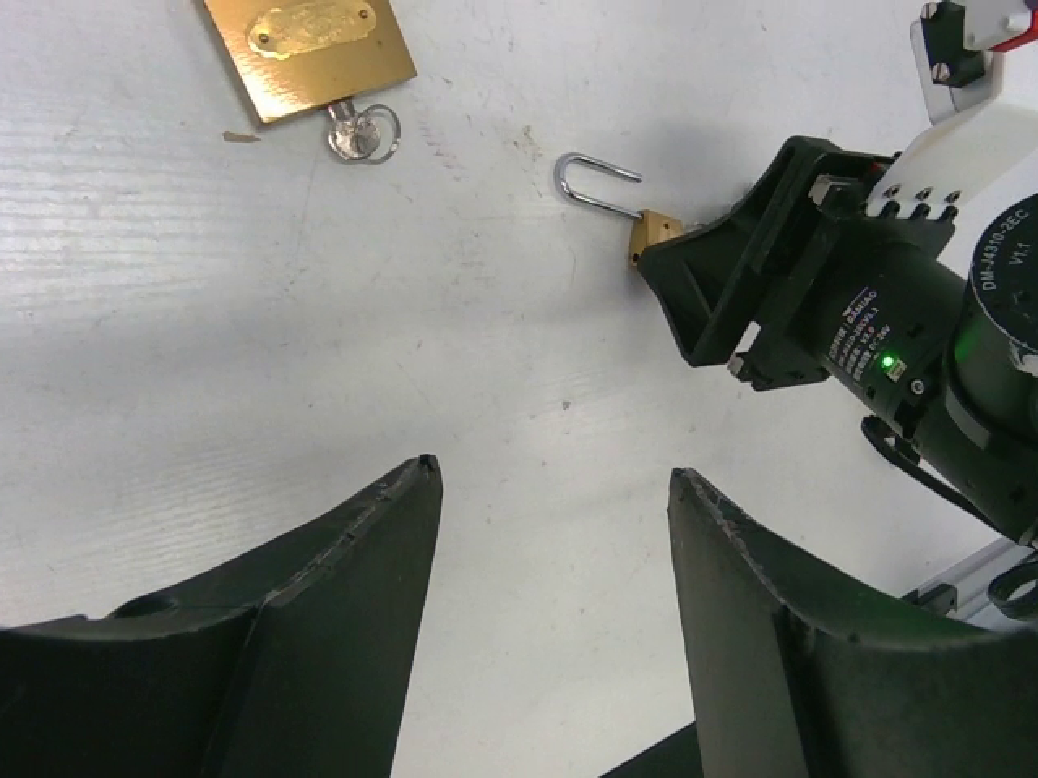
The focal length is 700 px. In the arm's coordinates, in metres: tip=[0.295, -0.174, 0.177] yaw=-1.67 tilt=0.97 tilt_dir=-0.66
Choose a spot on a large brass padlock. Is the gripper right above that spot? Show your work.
Large brass padlock: at (310, 49)
Where the gripper would land: (310, 400)
Offset right in the picture: about -0.002 m
Offset up in the picture: about 0.130 m
Picture right, in the arm's axes = (cos(yaw), sin(yaw)) = (cos(-1.67), sin(-1.67)) = (-0.099, -0.995)
Picture up, in the arm's axes = (-sin(yaw), cos(yaw)) = (0.995, -0.099)
Move = offset right * picture right + offset up * picture up = -0.002 * (-0.099, -0.995) + 0.130 * (0.995, -0.099) = (0.130, -0.011) m
Goal = tip + move = (0.295, -0.174) + (0.130, -0.011) = (0.425, -0.185) m
Length of the move = sqrt(0.130^2 + (-0.011)^2) = 0.130 m
Lined up (within 0.02 m)? 0.130 >= 0.02, so no
